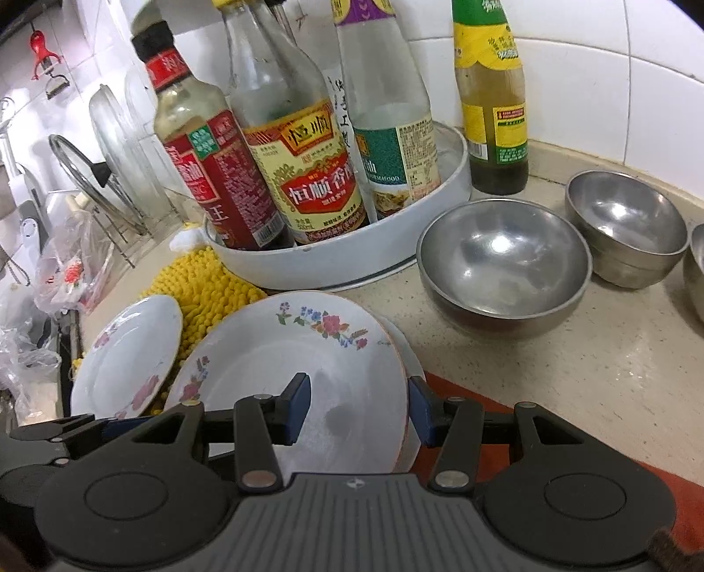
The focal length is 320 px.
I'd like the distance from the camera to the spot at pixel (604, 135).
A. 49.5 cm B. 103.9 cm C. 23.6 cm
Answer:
C.
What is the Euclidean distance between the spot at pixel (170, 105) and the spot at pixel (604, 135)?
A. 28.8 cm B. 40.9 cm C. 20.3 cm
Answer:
B.
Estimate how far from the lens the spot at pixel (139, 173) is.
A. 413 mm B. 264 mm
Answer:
A.
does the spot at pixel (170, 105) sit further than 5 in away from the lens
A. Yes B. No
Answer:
A.
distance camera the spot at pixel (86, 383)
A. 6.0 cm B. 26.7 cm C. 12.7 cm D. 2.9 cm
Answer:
B.
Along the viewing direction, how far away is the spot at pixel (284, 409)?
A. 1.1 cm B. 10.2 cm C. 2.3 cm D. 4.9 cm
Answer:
B.
